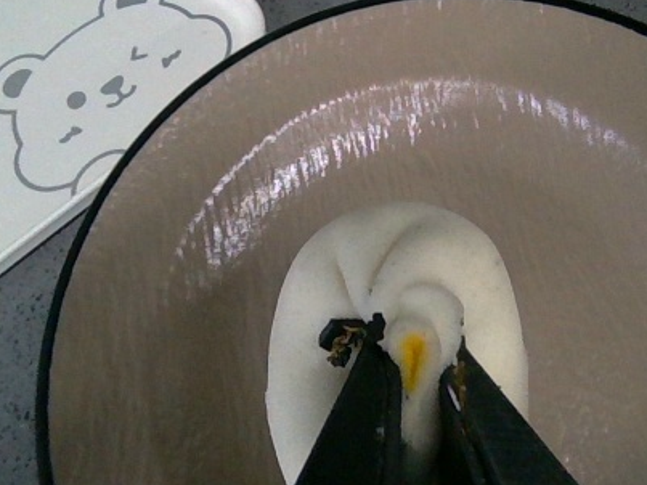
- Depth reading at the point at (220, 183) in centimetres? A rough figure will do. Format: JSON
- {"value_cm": 21}
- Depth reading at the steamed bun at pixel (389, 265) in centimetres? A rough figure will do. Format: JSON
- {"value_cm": 10}
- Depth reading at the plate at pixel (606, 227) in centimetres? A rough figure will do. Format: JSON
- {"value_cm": 19}
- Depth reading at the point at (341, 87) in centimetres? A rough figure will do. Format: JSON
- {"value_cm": 21}
